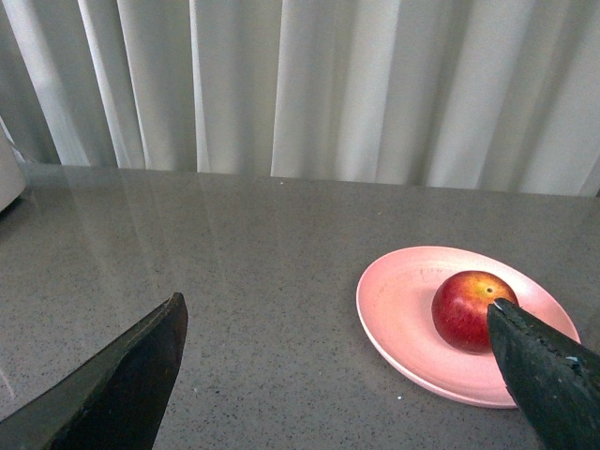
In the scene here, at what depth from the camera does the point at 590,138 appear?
63.5 cm

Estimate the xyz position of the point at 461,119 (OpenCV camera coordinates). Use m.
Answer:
(0.281, -0.192, 0.645)

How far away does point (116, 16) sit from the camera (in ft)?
2.020

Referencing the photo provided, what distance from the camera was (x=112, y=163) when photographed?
803 millimetres

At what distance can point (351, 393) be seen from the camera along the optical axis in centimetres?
34.4

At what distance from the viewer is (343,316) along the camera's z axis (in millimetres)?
426

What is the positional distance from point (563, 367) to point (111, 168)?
0.855 meters

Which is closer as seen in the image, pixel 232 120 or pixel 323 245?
pixel 323 245

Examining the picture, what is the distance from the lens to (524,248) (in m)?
0.549

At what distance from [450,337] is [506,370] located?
30.3 cm

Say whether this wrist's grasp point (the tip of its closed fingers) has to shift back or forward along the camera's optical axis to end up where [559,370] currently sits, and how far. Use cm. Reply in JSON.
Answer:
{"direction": "back", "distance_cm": 2.6}

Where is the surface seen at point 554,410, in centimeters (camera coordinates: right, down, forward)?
(5.3, 3.7, 7.7)

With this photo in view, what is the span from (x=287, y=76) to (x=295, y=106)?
2.12 inches

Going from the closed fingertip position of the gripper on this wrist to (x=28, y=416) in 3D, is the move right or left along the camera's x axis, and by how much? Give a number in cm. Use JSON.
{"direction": "left", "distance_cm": 5.3}

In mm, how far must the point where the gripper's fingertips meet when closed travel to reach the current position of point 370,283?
359

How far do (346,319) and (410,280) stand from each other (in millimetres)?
107

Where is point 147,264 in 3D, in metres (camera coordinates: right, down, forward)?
(-0.206, 0.047, 0.507)

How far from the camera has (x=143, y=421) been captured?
0.080 metres

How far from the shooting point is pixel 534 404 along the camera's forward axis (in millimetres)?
82

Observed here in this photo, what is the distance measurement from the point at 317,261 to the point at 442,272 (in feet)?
0.542

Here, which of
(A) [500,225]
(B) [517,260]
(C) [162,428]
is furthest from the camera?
(A) [500,225]

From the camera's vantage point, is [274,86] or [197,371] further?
[274,86]

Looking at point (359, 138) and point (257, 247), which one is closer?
point (257, 247)

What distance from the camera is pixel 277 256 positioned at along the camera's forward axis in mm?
525

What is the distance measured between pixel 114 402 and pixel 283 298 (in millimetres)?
387

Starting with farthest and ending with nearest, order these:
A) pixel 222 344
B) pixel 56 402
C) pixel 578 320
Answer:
pixel 578 320, pixel 222 344, pixel 56 402

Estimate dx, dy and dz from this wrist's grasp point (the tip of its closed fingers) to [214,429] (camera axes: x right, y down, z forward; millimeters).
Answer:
(-81, 147, 212)
